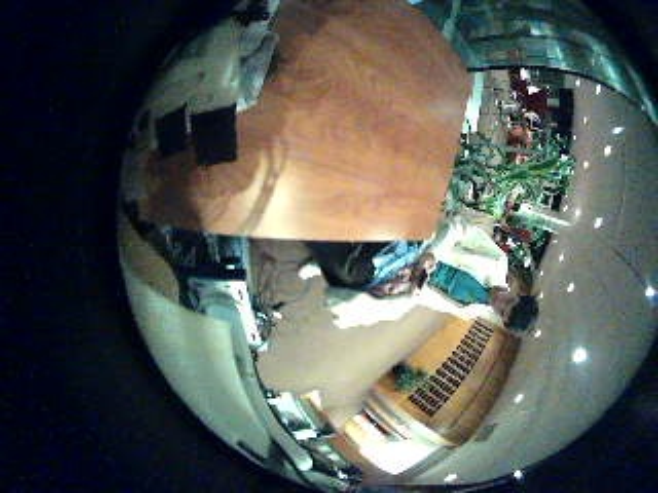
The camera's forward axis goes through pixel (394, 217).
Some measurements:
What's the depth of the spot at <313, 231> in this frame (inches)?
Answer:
Close to 8.9 in.
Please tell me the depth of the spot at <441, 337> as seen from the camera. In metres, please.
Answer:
3.801 m.
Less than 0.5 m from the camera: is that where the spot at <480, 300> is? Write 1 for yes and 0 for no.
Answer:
0
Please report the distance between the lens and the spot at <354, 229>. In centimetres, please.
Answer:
Somewhere near 27.9 cm.
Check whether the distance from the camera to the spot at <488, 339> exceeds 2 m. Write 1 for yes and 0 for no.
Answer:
1
